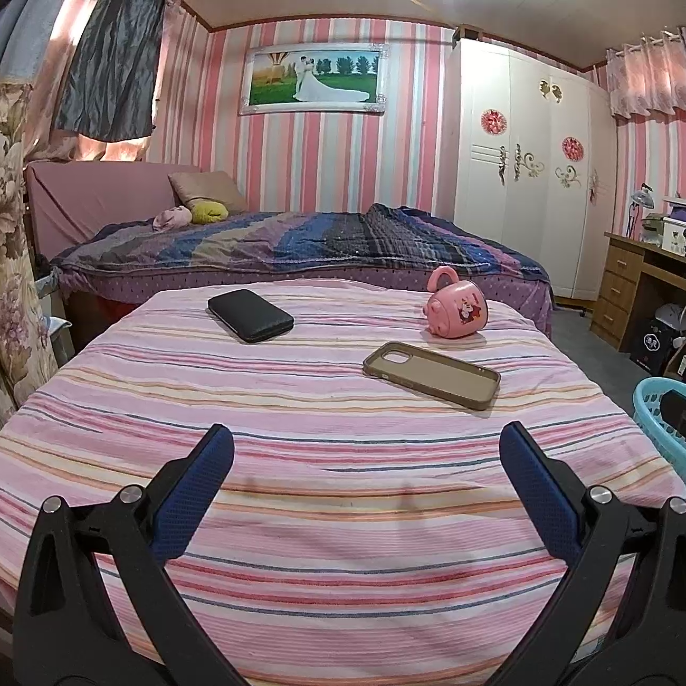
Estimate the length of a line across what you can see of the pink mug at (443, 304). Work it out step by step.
True span ≈ 8.9 cm
Edges: (422, 311), (481, 292)
Span in pixels = sqrt((481 - 422)^2 + (311 - 292)^2) = 62 px
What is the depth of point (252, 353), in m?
0.380
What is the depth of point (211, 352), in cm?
37.4
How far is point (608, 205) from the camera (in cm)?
209.5
